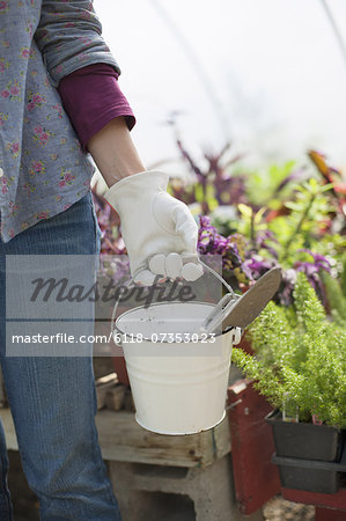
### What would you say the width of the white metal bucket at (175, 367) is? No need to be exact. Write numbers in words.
fifteen centimetres

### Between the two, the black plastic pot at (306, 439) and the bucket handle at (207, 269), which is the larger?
the bucket handle

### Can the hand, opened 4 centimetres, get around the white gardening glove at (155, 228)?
no

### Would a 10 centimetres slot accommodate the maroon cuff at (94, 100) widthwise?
yes

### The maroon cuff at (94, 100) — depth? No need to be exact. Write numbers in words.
one hundred seventeen centimetres

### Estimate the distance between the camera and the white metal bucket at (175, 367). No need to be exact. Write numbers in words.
one hundred sixteen centimetres

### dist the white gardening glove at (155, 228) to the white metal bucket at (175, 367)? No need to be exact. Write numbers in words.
eighteen centimetres

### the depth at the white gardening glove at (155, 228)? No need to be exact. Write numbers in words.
one hundred seventeen centimetres

